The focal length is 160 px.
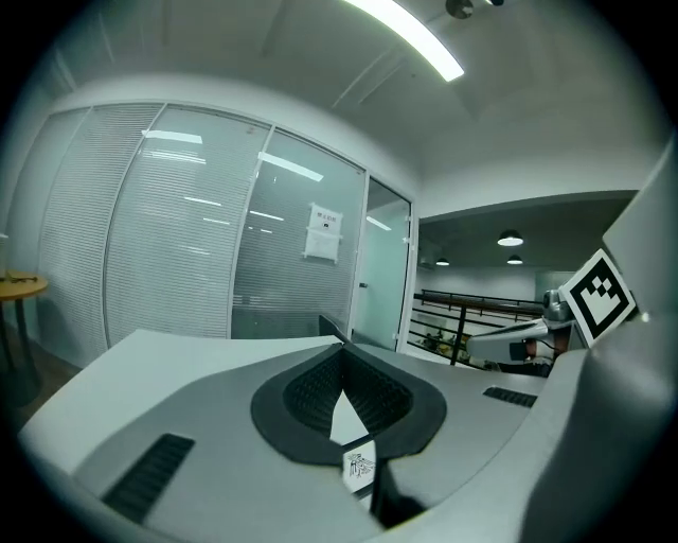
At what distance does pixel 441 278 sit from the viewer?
6.556m

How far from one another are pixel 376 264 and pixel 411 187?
1.356m

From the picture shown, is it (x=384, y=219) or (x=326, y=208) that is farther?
(x=384, y=219)

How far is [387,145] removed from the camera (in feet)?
6.298

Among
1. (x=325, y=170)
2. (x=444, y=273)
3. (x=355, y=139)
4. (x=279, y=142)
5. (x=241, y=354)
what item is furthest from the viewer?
(x=444, y=273)

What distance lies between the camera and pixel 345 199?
1.580 meters

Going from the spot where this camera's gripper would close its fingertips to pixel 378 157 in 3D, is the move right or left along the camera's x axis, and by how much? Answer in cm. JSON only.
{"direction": "right", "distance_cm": 50.5}

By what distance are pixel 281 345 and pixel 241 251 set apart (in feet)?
2.558

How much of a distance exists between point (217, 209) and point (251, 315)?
0.844m

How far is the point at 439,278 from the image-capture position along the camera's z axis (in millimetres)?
6637

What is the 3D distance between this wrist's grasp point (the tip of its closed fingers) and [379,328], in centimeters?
252.2

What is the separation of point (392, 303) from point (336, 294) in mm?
1130

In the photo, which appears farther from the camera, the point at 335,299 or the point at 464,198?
the point at 464,198

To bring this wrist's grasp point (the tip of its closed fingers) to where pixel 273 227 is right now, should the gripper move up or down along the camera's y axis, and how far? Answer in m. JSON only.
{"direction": "up", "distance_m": 0.375}

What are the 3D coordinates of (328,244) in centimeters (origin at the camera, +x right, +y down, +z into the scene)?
(-10.1, -21.7, 149.2)

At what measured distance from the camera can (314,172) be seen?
1373 mm

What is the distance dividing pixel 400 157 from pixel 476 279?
227.35 inches

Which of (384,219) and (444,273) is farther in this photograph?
(444,273)

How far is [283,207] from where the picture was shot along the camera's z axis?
4.073 feet

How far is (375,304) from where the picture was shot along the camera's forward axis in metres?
2.528

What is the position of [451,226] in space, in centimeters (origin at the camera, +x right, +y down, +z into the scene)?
(345.2, -126.6, 426.2)

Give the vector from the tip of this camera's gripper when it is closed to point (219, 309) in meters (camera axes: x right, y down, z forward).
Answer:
(-0.891, 0.254, 0.889)

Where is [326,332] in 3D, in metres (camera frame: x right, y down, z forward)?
(-0.089, 0.450, 1.056)

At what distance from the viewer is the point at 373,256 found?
7.893ft

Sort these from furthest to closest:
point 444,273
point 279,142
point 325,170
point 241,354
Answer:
point 444,273 > point 325,170 > point 279,142 > point 241,354

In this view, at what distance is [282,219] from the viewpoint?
1242 millimetres

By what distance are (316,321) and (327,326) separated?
463 mm
